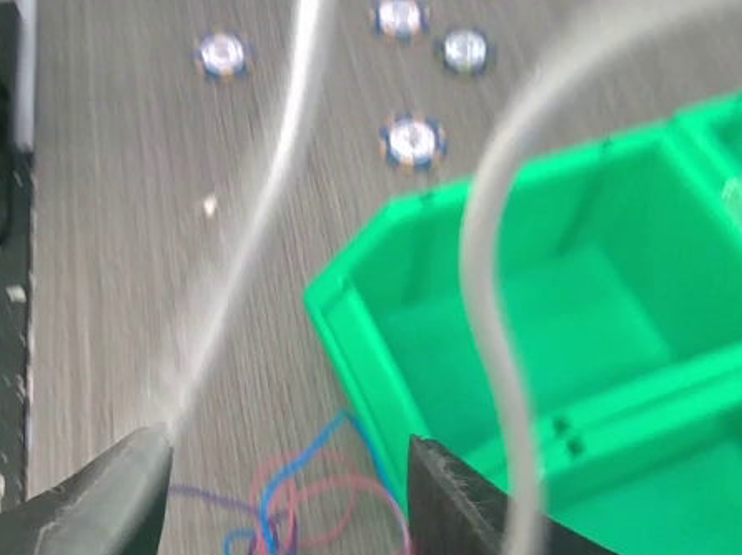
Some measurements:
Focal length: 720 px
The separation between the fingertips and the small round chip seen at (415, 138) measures 32.3 centimeters.
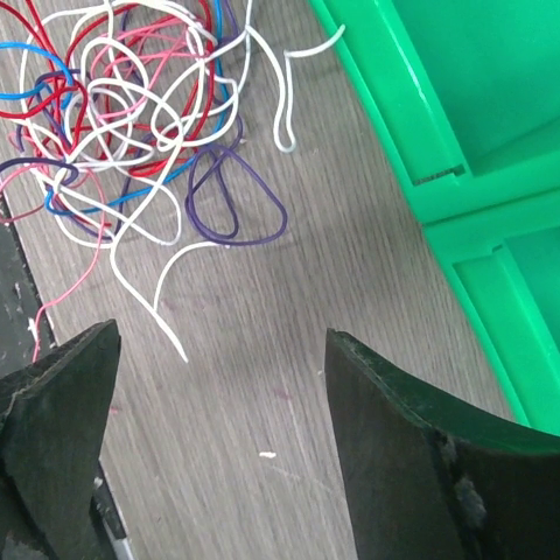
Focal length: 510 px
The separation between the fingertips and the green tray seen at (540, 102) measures 16.3 centimeters.
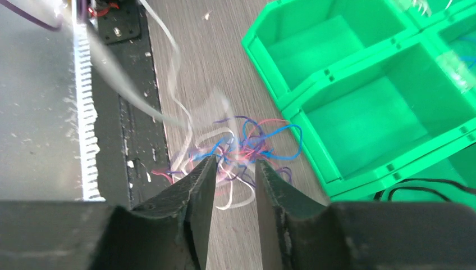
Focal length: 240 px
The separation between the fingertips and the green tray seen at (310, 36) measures 30.3 centimeters.
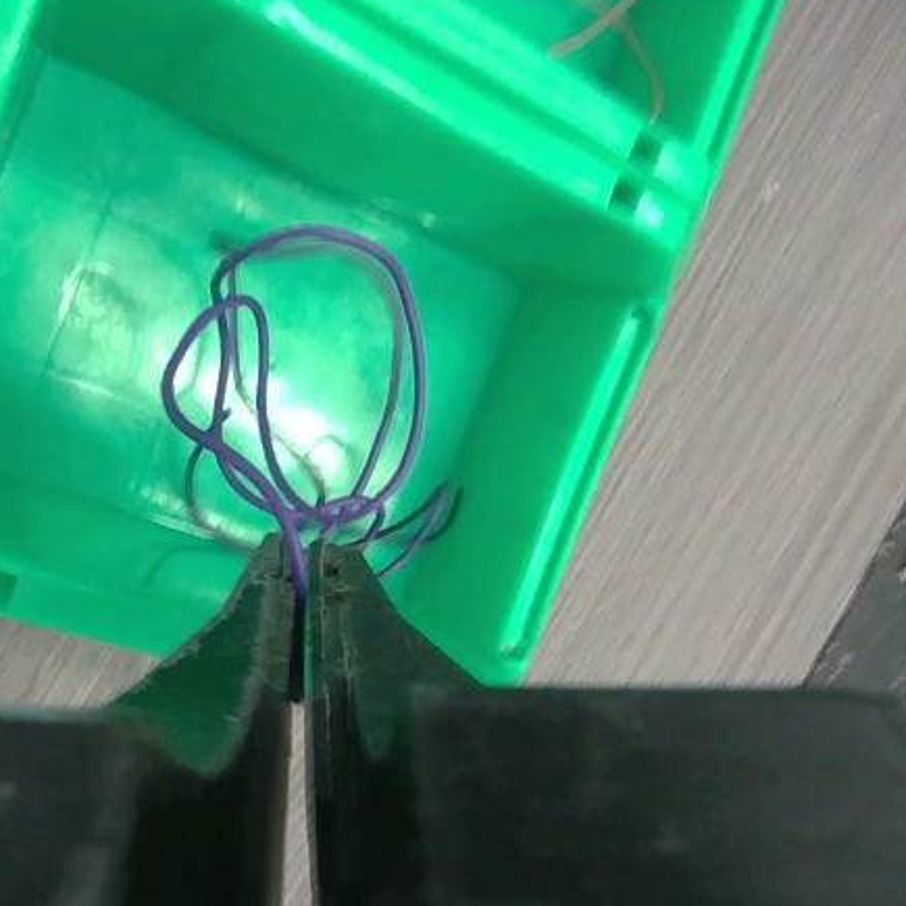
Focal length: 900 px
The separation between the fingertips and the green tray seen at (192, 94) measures 11.4 centimeters.
